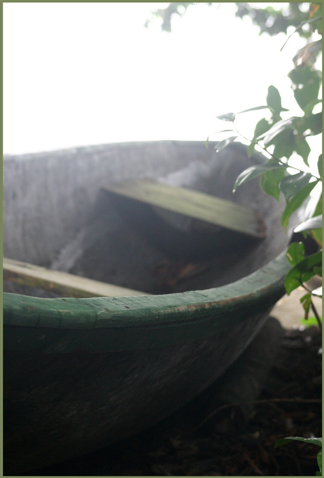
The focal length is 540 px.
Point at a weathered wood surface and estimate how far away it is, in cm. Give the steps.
Pixel: (192, 205)
Edge pixels: (104, 186), (262, 225)
Apparent size = √((262 − 104)² + (225 − 186)²) = 163 px
Physical size ≈ 77.7 cm
Depth = focal length × physical size / apparent size = 540 × 77.7 / 163 = 257.4 cm
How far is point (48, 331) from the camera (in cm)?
93.8
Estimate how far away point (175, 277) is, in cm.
258.3
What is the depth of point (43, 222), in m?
2.326
